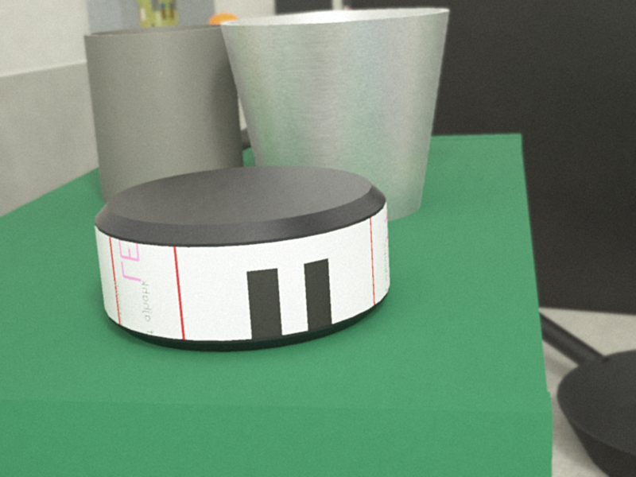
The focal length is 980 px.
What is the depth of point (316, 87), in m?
0.359
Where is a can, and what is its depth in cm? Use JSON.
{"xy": [243, 257], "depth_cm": 24.9}
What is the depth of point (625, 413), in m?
0.885
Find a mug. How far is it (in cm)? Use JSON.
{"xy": [162, 103], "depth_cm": 41.6}
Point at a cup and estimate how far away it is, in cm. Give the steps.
Location: (343, 93)
Endpoints: (243, 114), (433, 114)
Size in the image = 433 − 243 = 190 px
Actual size ≈ 7.5 cm
Distance from the camera = focal length × actual size / size in the image = 980 × 7.5 / 190 = 38.7 cm
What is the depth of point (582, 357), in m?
0.919
